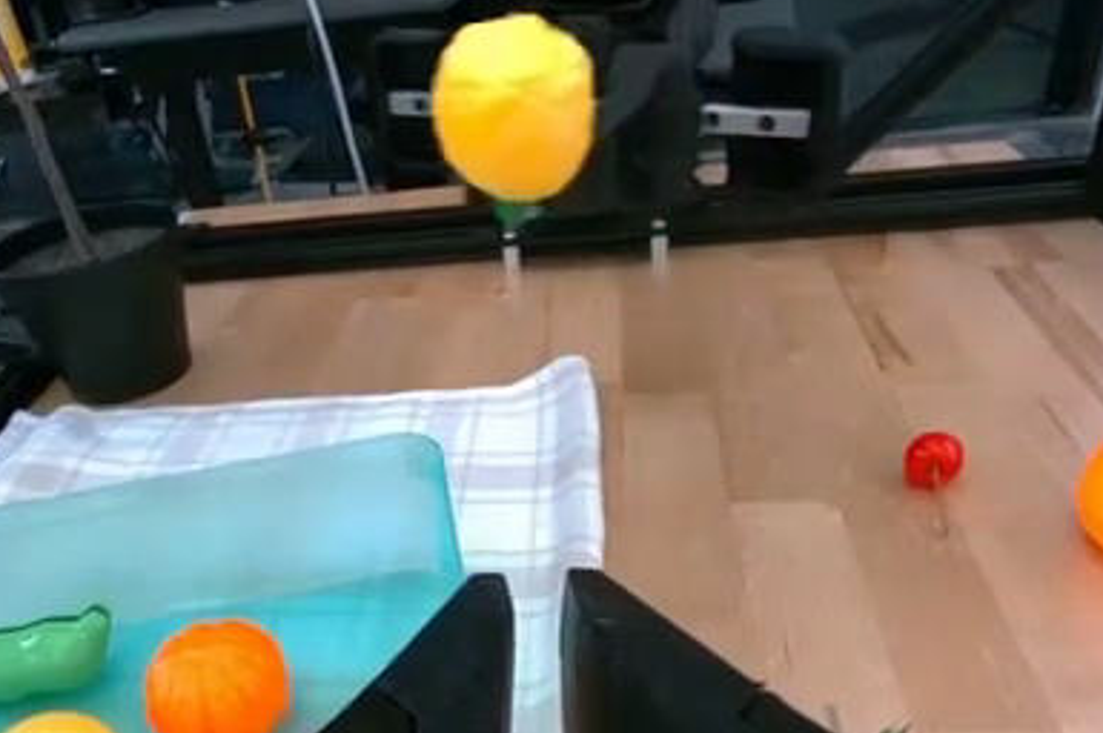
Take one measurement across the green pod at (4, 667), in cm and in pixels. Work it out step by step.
Actual size: about 2.7 cm
Edges: (0, 632), (9, 700)
Size in pixels = sqrt((9 - 0)^2 + (700 - 632)^2) = 69 px
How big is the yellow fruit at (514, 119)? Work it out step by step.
Actual size: about 5.1 cm
Edges: (514, 15), (514, 201)
Size in pixels = 201 - 15 = 186 px
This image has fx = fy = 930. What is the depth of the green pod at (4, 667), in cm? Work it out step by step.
Distance from the camera = focal length * actual size / size in pixels = 930 * 2.7 / 69 = 36.4 cm
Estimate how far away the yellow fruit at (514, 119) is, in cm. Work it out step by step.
Distance from the camera = focal length * actual size / size in pixels = 930 * 5.1 / 186 = 25.5 cm
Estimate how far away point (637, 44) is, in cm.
33.5
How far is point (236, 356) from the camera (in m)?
0.627
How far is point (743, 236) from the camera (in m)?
0.670
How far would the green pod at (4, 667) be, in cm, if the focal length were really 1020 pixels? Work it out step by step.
Distance from the camera = focal length * actual size / size in pixels = 1020 * 2.7 / 69 = 39.9 cm
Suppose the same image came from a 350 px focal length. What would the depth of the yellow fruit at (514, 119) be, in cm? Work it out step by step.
Distance from the camera = focal length * actual size / size in pixels = 350 * 5.1 / 186 = 9.6 cm
